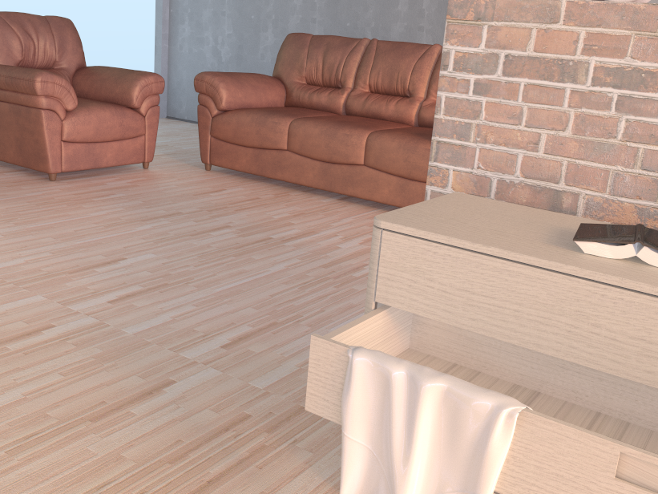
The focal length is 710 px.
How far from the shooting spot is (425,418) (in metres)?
1.08

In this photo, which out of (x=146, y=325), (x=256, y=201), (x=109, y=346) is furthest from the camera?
(x=256, y=201)

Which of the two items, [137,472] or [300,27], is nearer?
[137,472]

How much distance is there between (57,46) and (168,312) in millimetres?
2975

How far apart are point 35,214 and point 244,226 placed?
99 cm

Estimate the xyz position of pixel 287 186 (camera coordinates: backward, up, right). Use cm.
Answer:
(-456, 39, -27)

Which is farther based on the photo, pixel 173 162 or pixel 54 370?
pixel 173 162

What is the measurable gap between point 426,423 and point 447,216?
1.51ft

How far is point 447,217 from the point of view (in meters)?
1.39

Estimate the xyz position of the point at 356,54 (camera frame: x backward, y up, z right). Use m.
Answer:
(-4.85, 1.32, 0.19)

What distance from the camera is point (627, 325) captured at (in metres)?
1.11

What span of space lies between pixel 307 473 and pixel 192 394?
44 cm

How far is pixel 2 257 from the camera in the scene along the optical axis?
2.80 m

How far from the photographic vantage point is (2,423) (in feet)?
5.54

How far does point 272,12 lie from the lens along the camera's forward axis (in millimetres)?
6381

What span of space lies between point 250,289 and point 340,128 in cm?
175

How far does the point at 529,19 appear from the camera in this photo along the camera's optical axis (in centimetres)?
155

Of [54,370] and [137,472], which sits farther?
[54,370]

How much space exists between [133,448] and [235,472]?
0.25m

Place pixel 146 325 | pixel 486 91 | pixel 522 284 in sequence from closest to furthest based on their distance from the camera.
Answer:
1. pixel 522 284
2. pixel 486 91
3. pixel 146 325

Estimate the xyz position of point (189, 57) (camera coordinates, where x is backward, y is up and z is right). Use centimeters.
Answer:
(-704, 188, -138)

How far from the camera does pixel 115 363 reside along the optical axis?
6.62 feet

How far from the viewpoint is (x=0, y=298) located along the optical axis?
2.40 metres
